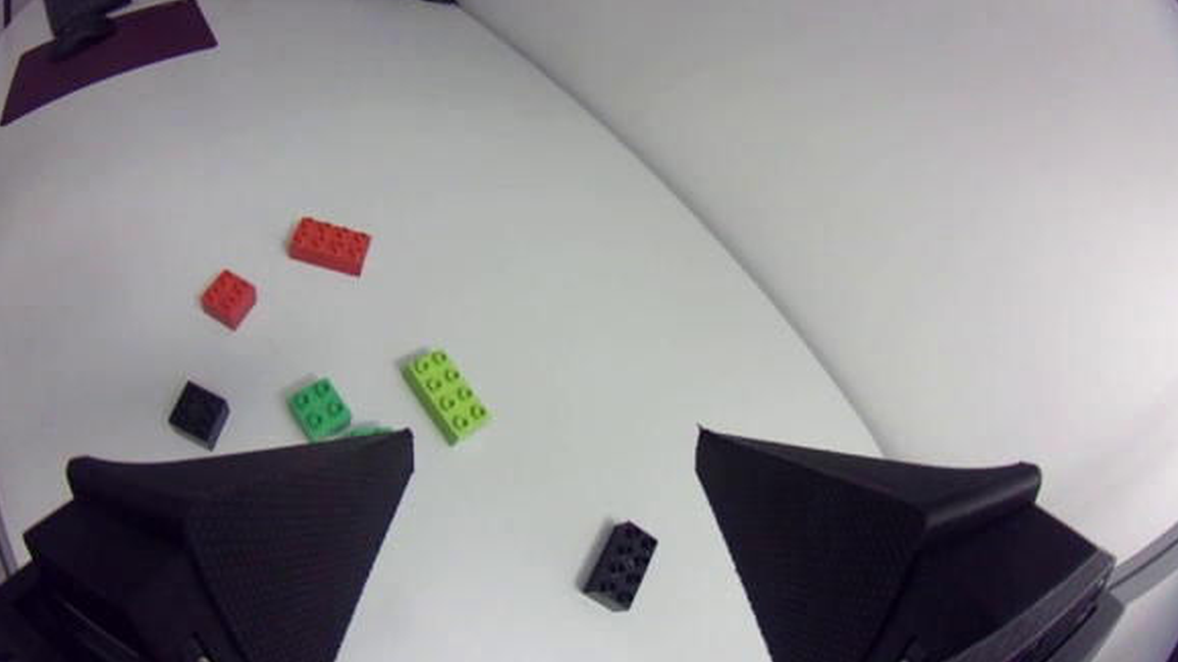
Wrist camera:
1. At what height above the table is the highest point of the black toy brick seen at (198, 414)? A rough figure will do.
2 cm
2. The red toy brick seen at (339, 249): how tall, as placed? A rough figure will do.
2 cm
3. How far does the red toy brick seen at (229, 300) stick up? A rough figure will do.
2 cm
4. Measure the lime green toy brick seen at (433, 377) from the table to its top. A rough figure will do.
2 cm
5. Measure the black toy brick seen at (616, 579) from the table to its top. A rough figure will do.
2 cm
